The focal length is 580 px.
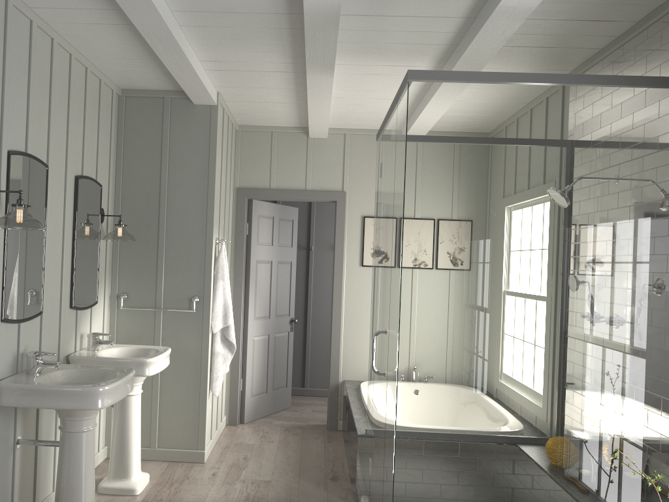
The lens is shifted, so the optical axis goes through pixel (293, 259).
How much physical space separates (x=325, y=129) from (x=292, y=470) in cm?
279

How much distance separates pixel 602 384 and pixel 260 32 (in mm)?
2415

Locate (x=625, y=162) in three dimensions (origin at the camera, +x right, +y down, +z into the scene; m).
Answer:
(1.39, -0.41, 2.41)

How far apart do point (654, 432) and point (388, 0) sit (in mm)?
2232

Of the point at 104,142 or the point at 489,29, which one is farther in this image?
the point at 104,142

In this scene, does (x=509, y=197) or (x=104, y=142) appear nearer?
(x=509, y=197)

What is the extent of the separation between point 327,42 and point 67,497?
8.83 ft

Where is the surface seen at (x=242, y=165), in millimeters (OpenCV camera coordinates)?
(-476, -876, 5361)

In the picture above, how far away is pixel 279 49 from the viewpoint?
340cm

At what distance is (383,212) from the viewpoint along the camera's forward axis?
3177 millimetres

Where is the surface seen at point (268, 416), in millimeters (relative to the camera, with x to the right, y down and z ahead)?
(-257, 1542, 5687)

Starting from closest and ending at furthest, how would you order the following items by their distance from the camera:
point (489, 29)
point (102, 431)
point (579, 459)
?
point (579, 459) → point (489, 29) → point (102, 431)

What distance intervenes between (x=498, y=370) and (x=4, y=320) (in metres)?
2.32

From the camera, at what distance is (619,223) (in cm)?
241

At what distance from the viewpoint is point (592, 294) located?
2415mm

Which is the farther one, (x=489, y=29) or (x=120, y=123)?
(x=120, y=123)

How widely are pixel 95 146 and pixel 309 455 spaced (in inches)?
111

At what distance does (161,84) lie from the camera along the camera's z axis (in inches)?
165

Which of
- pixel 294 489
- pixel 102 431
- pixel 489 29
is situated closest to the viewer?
pixel 489 29

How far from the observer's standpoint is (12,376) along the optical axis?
9.59 ft

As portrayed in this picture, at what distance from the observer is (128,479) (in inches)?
147

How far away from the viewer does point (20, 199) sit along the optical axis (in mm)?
2696

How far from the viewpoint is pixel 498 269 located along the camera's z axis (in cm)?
243
